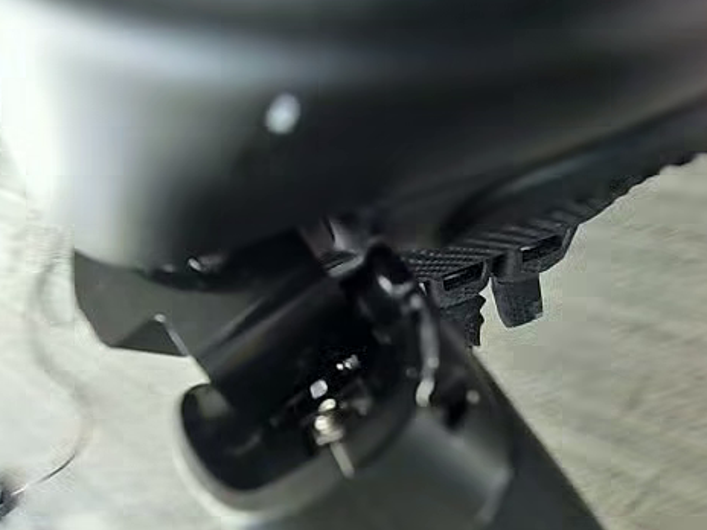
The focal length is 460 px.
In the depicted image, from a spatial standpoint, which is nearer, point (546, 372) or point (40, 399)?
point (546, 372)

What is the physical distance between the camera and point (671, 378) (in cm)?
50.4

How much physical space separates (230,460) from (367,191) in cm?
4.2

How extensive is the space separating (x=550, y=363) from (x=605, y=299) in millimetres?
91

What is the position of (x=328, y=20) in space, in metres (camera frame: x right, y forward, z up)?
(-0.003, 0.050, 0.025)

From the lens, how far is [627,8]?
57 millimetres

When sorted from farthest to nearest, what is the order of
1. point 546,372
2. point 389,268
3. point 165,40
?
point 546,372 → point 389,268 → point 165,40

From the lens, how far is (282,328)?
68 mm

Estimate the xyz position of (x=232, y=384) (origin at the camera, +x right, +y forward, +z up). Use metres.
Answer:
(-0.018, 0.067, -0.018)

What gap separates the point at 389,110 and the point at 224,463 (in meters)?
0.051

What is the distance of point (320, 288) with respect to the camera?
0.069 meters

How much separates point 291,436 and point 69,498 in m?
0.986

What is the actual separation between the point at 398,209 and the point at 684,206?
567 millimetres

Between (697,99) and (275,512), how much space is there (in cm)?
7.9

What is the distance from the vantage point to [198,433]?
6.4 centimetres

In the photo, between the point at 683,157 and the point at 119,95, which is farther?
the point at 683,157

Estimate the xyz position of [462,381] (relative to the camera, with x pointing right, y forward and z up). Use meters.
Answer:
(0.015, 0.062, -0.016)

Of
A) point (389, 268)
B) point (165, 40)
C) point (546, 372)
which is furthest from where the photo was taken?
point (546, 372)

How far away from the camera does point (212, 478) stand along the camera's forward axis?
6.0cm

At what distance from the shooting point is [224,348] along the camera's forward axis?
0.217ft

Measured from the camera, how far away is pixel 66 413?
80.9 centimetres

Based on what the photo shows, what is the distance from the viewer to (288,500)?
0.057 meters

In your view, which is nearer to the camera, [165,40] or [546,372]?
[165,40]
